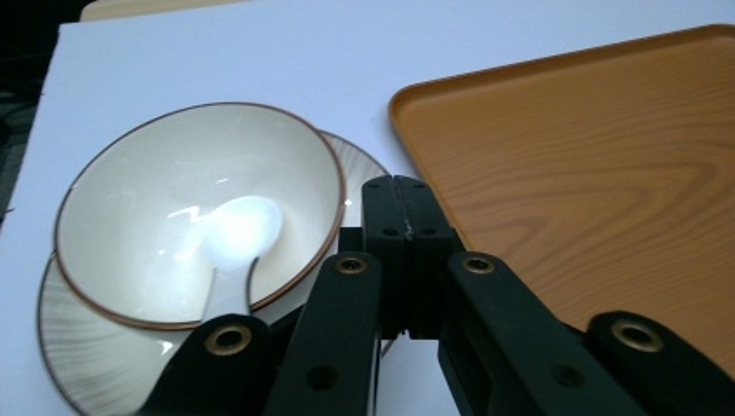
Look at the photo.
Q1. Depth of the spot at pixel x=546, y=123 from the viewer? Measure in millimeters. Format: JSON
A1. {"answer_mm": 285}

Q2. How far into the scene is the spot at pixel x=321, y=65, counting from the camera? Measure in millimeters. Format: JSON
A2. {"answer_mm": 324}

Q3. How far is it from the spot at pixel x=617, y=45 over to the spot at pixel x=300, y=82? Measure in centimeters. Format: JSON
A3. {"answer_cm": 28.7}

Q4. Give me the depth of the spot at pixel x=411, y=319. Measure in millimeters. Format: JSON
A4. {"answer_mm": 88}

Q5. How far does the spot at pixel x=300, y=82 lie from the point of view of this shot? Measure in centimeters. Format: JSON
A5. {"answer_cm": 30.9}

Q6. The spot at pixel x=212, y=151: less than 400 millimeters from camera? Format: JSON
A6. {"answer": true}

